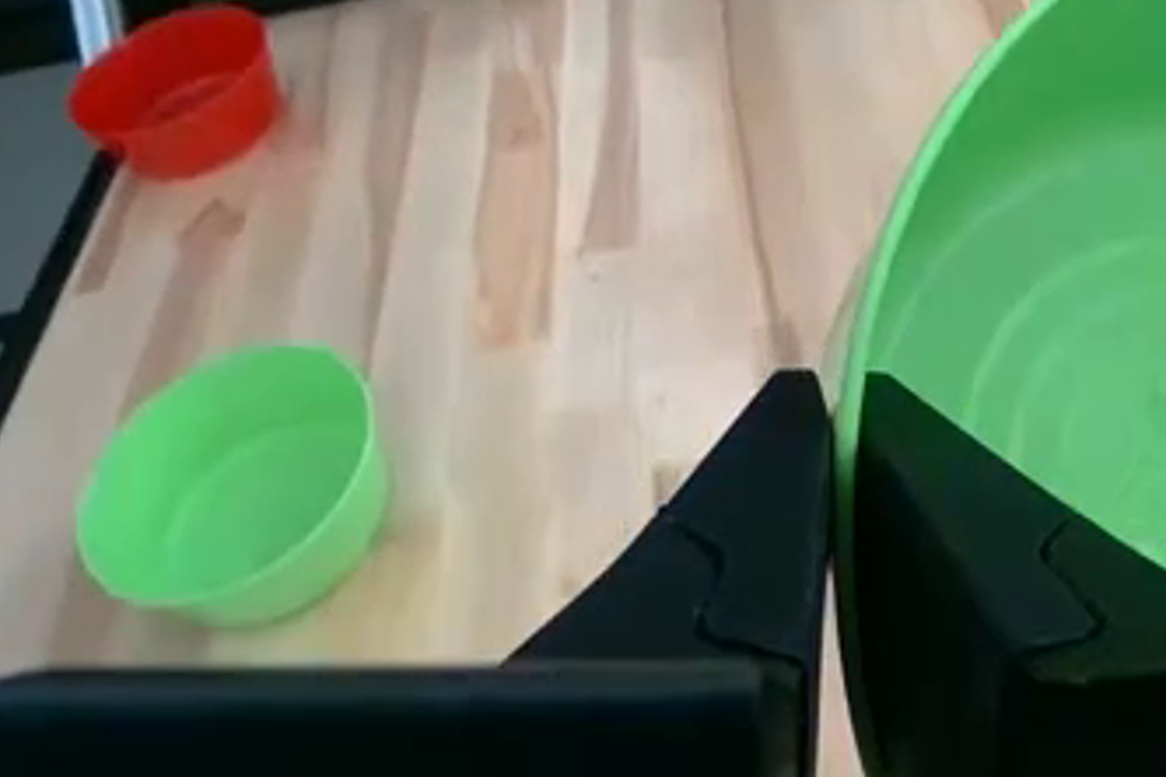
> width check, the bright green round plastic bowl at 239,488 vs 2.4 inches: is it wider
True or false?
true
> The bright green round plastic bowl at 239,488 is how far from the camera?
19.3 inches, roughly.
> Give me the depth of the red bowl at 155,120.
The depth is 27.3 inches.
